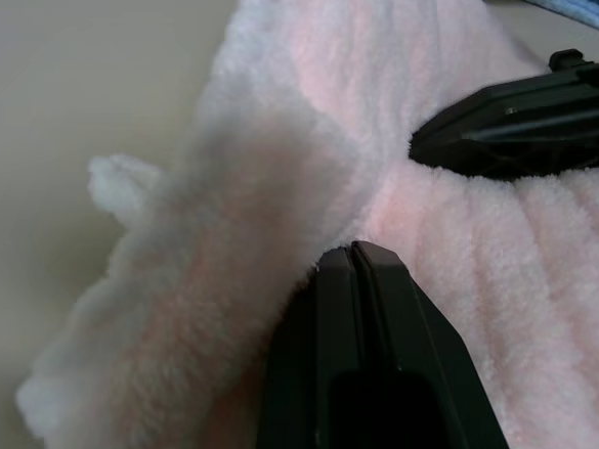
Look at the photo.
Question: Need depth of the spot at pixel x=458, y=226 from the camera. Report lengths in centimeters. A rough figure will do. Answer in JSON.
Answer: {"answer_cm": 10}

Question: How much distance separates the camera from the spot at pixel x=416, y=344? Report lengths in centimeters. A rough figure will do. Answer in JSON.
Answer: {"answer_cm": 6}

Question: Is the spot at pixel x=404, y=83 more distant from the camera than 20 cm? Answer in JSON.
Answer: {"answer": false}

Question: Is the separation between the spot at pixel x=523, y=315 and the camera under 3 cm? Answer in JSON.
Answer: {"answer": false}

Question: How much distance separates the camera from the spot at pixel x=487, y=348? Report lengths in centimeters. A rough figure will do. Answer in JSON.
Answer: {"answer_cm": 8}

